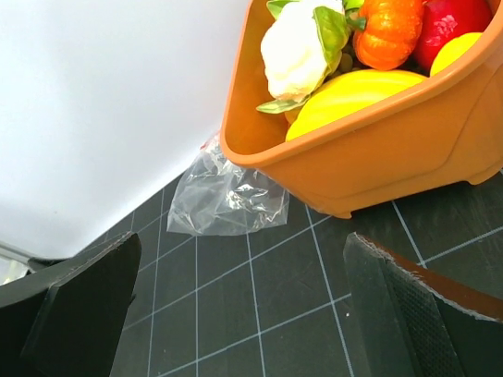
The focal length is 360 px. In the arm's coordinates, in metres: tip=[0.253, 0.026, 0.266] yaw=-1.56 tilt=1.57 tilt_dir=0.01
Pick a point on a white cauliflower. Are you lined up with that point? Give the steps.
White cauliflower: pixel (296, 65)
Spot straight below the gripper: (446, 371)
Error right in the image ~ -0.010 m
Error up in the image ~ 0.274 m
Image right, in the arm's axes = (cos(yaw), sin(yaw)) = (cos(-1.56), sin(-1.56)) = (0.011, -1.000)
Image up, in the arm's axes = (-sin(yaw), cos(yaw)) = (1.000, 0.011)
Move = error right * image right + error up * image up = -0.010 * (0.011, -1.000) + 0.274 * (1.000, 0.011) = (0.274, 0.013) m
New position = tip + move = (0.253, 0.026) + (0.274, 0.013) = (0.527, 0.039) m
Length of the move = sqrt(0.274**2 + 0.013**2) = 0.274 m
Lined up (within 0.02 m)? 0.274 >= 0.02, so no
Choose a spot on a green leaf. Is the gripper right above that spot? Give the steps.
Green leaf: pixel (271, 5)
Spot straight below the gripper: (446, 371)
Error right in the image ~ -0.017 m
Error up in the image ~ 0.386 m
Image right, in the arm's axes = (cos(yaw), sin(yaw)) = (cos(-1.56), sin(-1.56)) = (0.011, -1.000)
Image up, in the arm's axes = (-sin(yaw), cos(yaw)) = (1.000, 0.011)
Move = error right * image right + error up * image up = -0.017 * (0.011, -1.000) + 0.386 * (1.000, 0.011) = (0.386, 0.021) m
New position = tip + move = (0.253, 0.026) + (0.386, 0.021) = (0.639, 0.047) m
Length of the move = sqrt(0.386**2 + 0.021**2) = 0.387 m
Lined up (within 0.02 m)? 0.387 >= 0.02, so no
